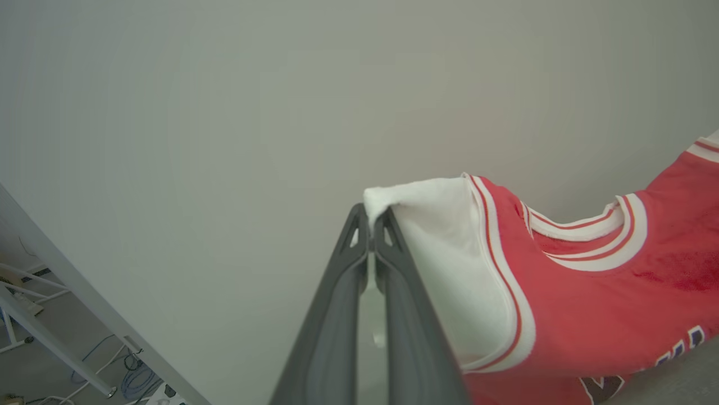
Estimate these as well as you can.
**Find the distance between the surface at (130, 72) and the camera. Say it as you would aloud.**
Twenty-seven centimetres

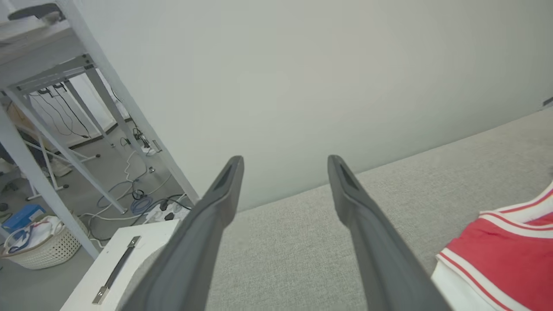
**Find the distance between the white box at (125, 259) and the camera. Say it as you would aloud.**
Sixty centimetres

